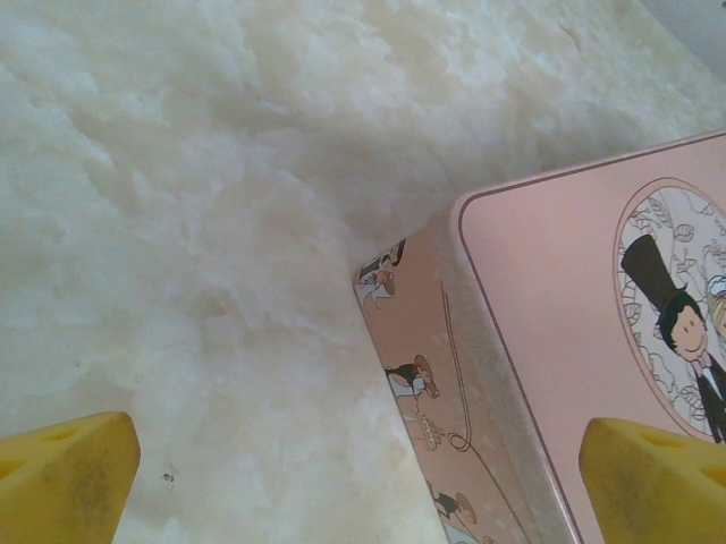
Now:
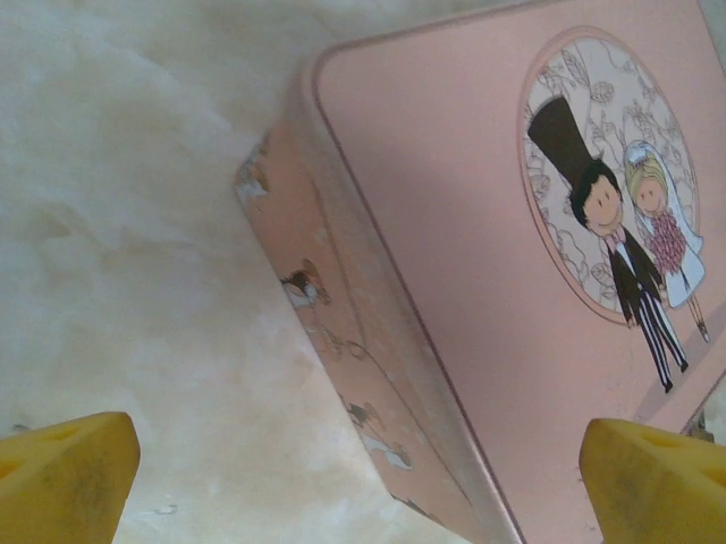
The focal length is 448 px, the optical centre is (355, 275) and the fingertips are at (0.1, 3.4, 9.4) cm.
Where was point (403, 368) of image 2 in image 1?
[510, 464]
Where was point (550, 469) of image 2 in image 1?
out of view
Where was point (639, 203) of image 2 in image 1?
[721, 332]
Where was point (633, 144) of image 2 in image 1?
[714, 279]
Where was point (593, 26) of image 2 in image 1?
[676, 178]
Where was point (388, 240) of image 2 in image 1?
[510, 352]
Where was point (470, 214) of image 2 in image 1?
[575, 334]
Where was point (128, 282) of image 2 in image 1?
[264, 359]
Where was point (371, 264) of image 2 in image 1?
[493, 371]
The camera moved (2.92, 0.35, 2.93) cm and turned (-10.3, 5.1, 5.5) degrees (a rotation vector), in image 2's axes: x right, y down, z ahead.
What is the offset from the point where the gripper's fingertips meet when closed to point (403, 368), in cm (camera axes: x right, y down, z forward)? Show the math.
In image 1: (510, 464)
Lens distortion: small
Corrected for the turn = (510, 464) rotated by (10.3, -5.1, -5.5) degrees = (472, 359)
Disparity in x = 472 − 403 = 69 px
Pixels from centre = 472 − 355 = 117 px
Depth = (focal length × move right − pixels from centre × move ahead) ÷ disparity = (448 × 2.92 − 117 × 2.93) ÷ 69 = (1308.16 − 342.81) ÷ 69 = 965.35 ÷ 69 = 14.0 cm
Right of the camera = (x − centre x) × depth ÷ focal length = (403 − 355) × 14.0 ÷ 448 = 1.5 cm
Down from the camera = (y − centre y) × depth ÷ focal length = (368 − 275) × 14.0 ÷ 448 = 2.9 cm
Offset = (right, down, depth) − fingertips = (1.5, 2.9, 14.0) − (0.1, 3.4, 9.4) = (1.4, -0.5, 4.6) cm
Between the fingers? no
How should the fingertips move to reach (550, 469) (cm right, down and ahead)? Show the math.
In image 1: out of view, so can't triangulate
Estimated depth ≈ 13.8 cm
Right of the camera ≈ 6.1 cm
Down from the camera ≈ 6.1 cm
Offset = (right, down, depth) − fingertips = (6.1, 6.1, 13.8) − (0.1, 3.4, 9.4) = (6.0, 2.7, 4.4) cm
Between the fingers? no
